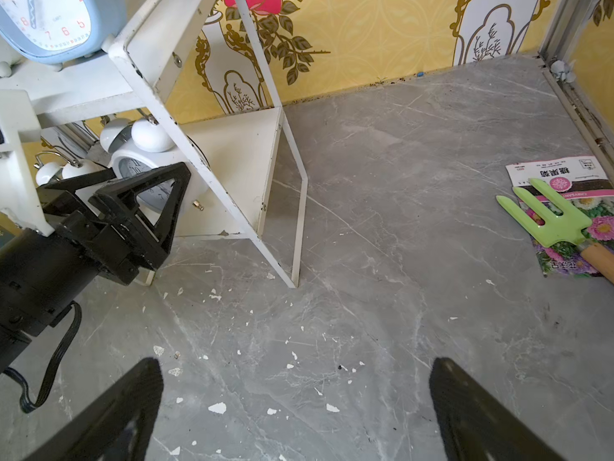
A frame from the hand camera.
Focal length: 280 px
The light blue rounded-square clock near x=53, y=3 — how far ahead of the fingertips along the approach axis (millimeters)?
Approx. 180 mm.

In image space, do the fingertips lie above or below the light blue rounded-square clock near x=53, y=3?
The fingertips appear below the light blue rounded-square clock near x=53, y=3 in the image.

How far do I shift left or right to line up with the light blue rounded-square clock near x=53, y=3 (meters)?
Roughly 0.172 m left for the light blue rounded-square clock near x=53, y=3.

